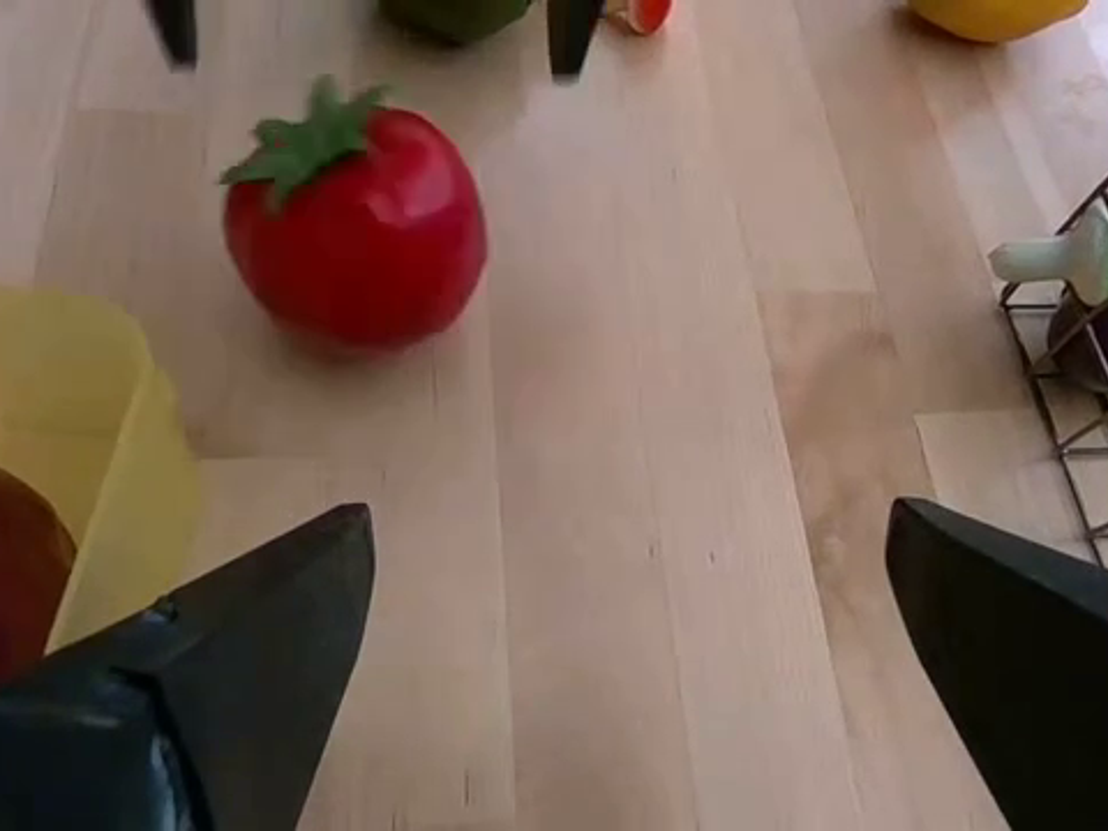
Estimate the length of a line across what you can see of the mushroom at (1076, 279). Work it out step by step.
Actual size ≈ 2.3 cm
Endpoints: (1058, 235), (1088, 305)
Apparent size = √((1088 - 1058)² + (305 - 235)²) = 76 px
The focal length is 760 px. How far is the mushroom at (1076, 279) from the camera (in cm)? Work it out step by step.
Depth = focal length · actual size / apparent size = 760 · 2.3 / 76 = 23.0 cm
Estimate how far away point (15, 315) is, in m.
0.166
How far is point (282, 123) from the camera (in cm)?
19.3
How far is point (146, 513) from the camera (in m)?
0.172
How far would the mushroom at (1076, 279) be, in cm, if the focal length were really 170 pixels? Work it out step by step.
Depth = focal length · actual size / apparent size = 170 · 2.3 / 76 = 5.1 cm
